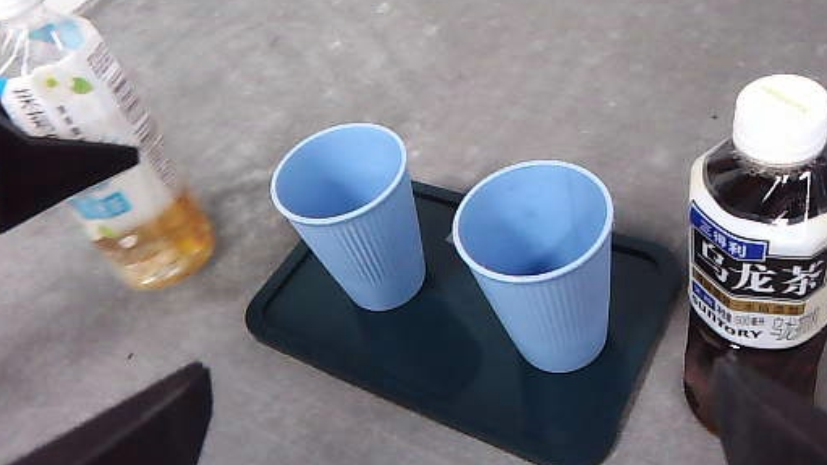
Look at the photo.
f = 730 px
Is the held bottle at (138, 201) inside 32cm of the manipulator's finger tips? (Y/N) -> N
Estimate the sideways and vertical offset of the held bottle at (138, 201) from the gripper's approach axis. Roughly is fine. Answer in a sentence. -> Move the gripper 21cm left and 9cm down.
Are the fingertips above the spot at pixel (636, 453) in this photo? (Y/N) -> Y.
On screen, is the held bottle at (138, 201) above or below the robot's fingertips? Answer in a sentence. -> The held bottle at (138, 201) appears above the robot's fingertips in the camera image.
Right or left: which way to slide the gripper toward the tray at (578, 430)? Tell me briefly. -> Should be right.
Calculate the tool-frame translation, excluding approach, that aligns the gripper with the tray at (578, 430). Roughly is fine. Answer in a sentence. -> You'd move 6cm right and 19cm down.
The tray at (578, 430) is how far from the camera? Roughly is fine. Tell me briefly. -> Approximately 40cm.
